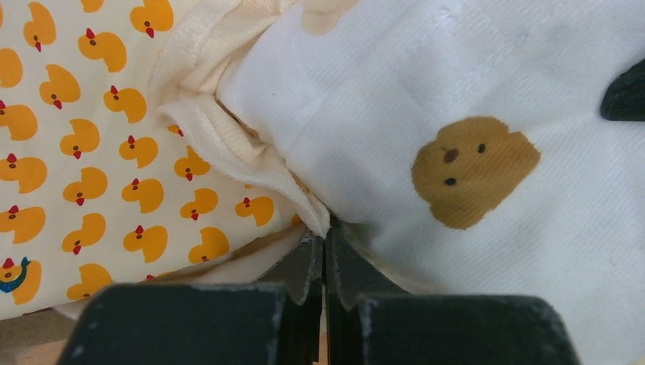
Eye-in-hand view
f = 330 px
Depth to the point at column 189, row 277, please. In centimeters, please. 13.5cm
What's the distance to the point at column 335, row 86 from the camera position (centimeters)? 10.7cm
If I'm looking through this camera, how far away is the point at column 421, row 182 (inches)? 4.2in
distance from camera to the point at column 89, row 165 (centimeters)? 13.4cm
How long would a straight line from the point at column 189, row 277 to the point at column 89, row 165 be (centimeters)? 6.2cm
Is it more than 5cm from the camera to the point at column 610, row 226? yes
